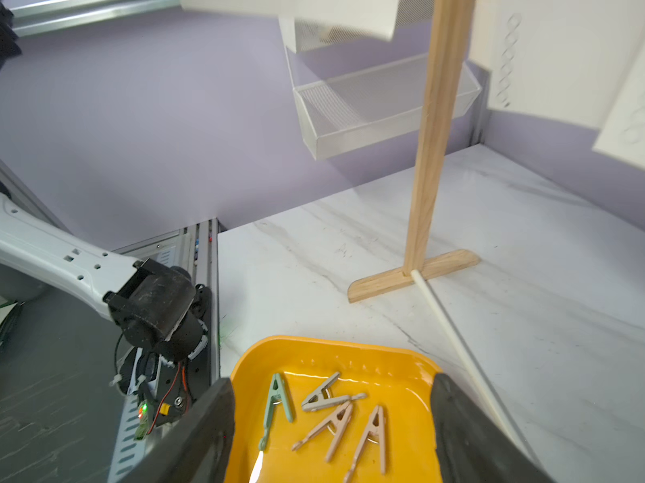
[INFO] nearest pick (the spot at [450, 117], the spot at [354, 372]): spot at [450, 117]
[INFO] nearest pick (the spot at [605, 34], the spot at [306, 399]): spot at [605, 34]
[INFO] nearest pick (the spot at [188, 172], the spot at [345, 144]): spot at [345, 144]
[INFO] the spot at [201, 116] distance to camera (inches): 20.8
